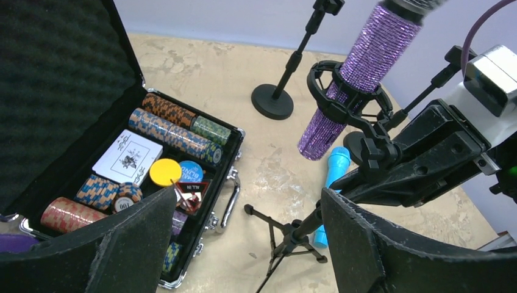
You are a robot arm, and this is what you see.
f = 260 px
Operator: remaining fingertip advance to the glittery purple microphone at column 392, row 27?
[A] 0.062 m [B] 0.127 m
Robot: B
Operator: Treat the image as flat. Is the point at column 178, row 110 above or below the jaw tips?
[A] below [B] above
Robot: B
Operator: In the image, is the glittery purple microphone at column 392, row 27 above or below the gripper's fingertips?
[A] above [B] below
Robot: A
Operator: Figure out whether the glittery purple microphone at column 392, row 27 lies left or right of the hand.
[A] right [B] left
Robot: A
